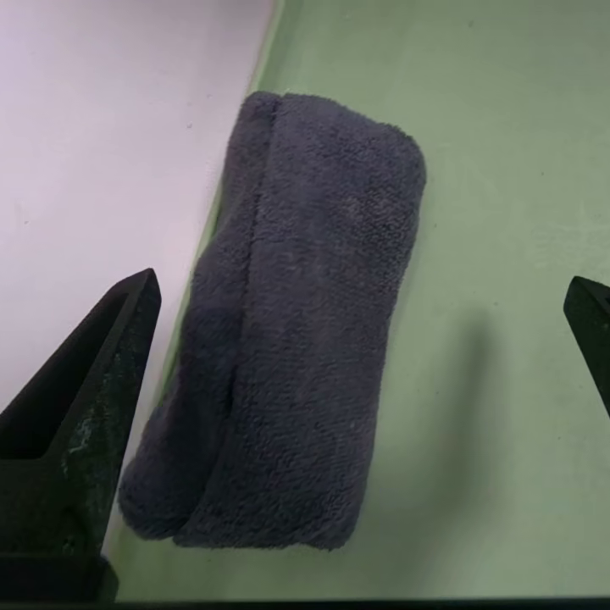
The distance between the lens and the rolled dark grey towel is 5.0 inches.
The span of the rolled dark grey towel along its longest direction is 4.6 inches.
